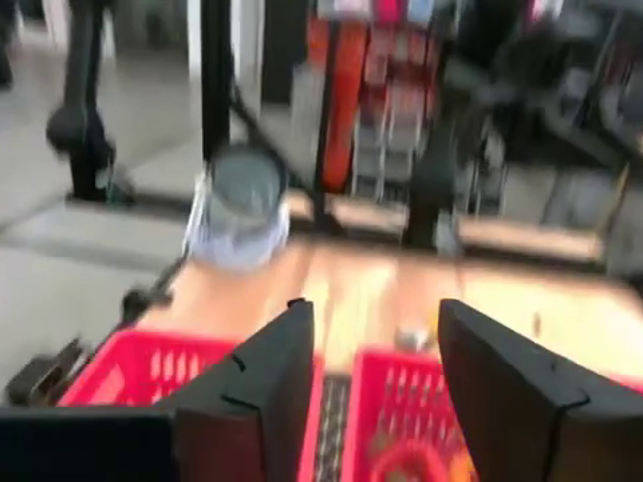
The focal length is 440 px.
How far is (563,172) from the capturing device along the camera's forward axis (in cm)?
33.3

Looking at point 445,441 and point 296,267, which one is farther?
point 296,267

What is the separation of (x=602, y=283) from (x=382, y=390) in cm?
67.2

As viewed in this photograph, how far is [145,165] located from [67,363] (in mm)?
3172

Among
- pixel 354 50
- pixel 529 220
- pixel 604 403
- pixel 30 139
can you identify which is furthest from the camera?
pixel 30 139

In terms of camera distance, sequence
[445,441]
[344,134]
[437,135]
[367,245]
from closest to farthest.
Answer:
1. [445,441]
2. [437,135]
3. [367,245]
4. [344,134]

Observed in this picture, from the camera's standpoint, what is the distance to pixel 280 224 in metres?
0.696

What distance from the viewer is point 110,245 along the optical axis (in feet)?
7.301

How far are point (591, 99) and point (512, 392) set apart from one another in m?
0.377

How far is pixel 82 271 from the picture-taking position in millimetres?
2010

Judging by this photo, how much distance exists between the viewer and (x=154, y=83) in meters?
5.437

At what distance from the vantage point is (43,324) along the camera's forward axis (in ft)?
5.463

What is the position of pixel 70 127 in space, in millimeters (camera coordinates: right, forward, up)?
(-395, 685, 178)

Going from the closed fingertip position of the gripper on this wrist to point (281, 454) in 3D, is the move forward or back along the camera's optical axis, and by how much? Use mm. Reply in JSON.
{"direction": "back", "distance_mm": 38}

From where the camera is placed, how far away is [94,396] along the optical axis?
21.3cm

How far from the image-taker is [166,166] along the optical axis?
10.912 feet

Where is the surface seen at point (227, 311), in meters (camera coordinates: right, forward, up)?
(-0.123, 0.568, -0.092)

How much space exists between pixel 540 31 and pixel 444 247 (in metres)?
0.449

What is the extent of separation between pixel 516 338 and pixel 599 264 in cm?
82.7

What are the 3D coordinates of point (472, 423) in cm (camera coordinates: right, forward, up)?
(3.0, 8.4, -3.6)

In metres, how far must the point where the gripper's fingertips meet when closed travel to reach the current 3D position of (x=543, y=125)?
0.296

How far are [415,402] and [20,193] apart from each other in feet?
10.170

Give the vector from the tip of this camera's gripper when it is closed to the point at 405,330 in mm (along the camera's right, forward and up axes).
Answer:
(95, 447, -96)

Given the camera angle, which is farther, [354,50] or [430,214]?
[354,50]

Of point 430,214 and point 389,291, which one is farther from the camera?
point 430,214

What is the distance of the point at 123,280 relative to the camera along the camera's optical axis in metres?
1.977

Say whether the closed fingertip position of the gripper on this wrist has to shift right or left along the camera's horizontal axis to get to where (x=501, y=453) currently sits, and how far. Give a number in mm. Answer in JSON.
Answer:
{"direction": "right", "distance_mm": 18}
